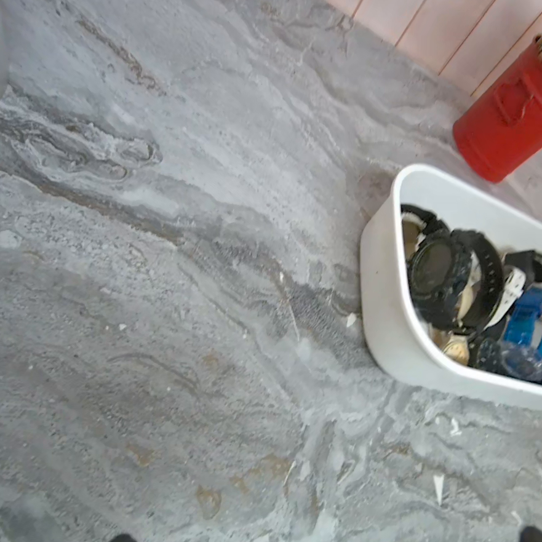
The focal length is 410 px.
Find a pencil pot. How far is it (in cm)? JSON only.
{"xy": [517, 117], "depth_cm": 42.9}
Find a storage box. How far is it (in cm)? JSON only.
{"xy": [406, 354], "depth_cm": 27.1}
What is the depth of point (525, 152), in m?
0.457
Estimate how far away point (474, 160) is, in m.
0.481
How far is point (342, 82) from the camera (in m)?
0.423
